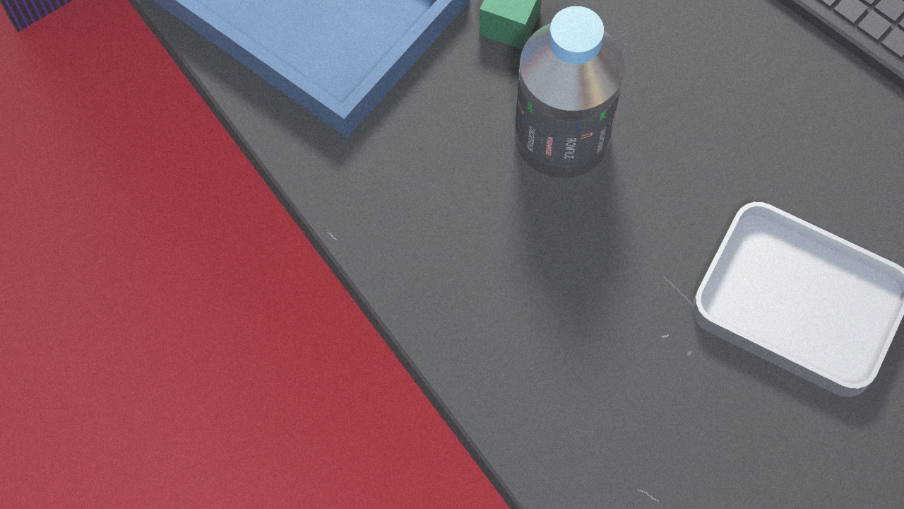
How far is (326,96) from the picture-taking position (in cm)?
91.4

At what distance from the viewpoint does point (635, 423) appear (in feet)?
2.812

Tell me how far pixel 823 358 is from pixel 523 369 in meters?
0.180

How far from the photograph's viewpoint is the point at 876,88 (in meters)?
0.943

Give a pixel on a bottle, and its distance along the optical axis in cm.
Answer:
[568,94], 83.2 cm

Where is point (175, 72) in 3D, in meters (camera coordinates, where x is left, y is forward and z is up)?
(0.377, 1.974, 0.248)

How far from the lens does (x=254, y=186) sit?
1907 millimetres

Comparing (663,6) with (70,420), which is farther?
(70,420)

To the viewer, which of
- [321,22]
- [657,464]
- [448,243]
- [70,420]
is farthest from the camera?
[70,420]

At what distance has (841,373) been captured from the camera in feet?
2.839

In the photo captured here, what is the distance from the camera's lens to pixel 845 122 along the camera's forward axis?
934mm

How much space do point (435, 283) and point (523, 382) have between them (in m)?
0.083

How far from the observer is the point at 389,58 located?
3.032ft

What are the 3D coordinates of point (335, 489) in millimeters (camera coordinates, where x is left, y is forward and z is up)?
(141, 1750, -284)

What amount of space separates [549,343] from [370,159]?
0.167 m

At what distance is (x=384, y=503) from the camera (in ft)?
5.717

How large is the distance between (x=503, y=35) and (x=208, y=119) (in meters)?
1.060

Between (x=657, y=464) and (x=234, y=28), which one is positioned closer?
(x=657, y=464)
